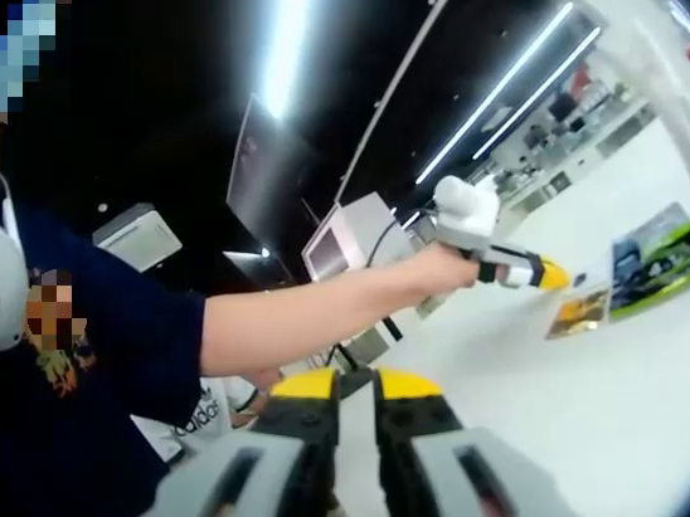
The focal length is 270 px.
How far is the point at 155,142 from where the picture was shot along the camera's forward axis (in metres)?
1.756

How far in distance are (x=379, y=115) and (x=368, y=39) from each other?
3.680 ft

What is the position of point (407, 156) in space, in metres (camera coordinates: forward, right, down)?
(4.315, 1.086, -1.796)

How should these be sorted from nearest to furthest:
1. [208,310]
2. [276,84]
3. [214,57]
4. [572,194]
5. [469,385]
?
1. [469,385]
2. [208,310]
3. [572,194]
4. [214,57]
5. [276,84]

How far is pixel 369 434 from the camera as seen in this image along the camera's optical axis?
25.8 centimetres

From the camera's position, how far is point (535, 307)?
0.882 feet

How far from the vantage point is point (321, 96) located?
2.419 meters

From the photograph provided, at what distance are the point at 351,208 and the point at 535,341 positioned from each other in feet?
14.824

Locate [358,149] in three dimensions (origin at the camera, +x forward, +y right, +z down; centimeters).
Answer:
(354.4, 18.0, -156.3)

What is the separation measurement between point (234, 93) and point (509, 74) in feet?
13.221

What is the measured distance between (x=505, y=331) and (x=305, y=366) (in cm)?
165.1

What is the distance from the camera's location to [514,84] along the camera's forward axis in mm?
3166

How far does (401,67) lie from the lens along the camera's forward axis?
232.9cm

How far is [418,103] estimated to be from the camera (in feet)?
10.366

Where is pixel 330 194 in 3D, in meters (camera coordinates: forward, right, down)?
(4.325, -0.245, -1.072)

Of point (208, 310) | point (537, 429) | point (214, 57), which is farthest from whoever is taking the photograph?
point (214, 57)

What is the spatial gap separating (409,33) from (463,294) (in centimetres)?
281.2

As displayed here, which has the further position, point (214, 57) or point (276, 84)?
point (276, 84)

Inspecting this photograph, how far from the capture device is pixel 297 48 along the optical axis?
1.748 metres

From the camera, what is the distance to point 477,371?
0.244m

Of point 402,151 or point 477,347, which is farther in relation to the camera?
point 402,151

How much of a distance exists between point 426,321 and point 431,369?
0.921 feet

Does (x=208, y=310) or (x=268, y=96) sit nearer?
(x=208, y=310)
